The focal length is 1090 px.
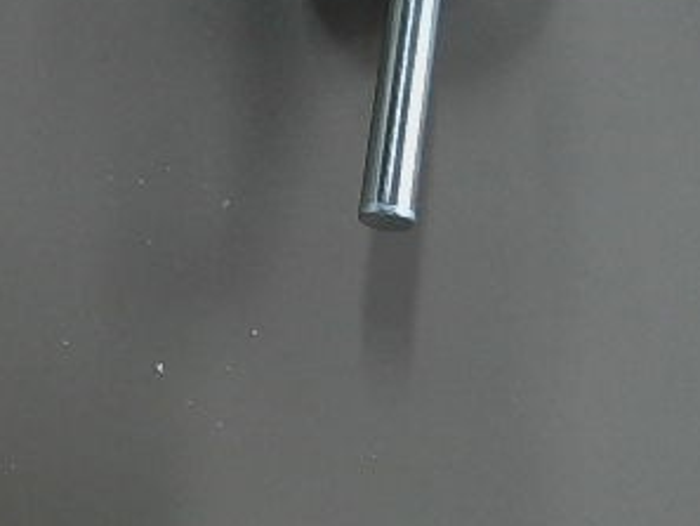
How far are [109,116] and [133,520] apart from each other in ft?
0.49

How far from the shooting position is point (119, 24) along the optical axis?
41.6 centimetres

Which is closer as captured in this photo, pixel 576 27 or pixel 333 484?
pixel 333 484

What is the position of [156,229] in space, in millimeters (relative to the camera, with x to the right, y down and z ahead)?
(-73, -12, 405)

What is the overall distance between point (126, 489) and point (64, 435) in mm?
30

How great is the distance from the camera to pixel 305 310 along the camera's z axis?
40.2 centimetres

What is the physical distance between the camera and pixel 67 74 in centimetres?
41.2

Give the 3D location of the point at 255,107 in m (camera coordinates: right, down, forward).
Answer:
(-0.036, -0.059, 0.413)

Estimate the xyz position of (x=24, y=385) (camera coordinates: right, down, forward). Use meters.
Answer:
(-0.120, 0.045, 0.393)

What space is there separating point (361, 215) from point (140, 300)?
98 millimetres

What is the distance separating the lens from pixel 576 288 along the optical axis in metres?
0.41

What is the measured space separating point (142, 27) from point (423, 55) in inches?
4.62

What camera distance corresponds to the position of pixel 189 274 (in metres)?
0.40

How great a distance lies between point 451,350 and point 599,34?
0.13m

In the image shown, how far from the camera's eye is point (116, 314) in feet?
1.31

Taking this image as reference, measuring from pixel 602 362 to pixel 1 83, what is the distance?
24.8 cm

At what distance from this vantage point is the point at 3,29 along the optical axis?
414 mm

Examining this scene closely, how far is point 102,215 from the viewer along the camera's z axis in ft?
1.33

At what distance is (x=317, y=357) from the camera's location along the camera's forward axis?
0.40 m

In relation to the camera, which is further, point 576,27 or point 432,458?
point 576,27
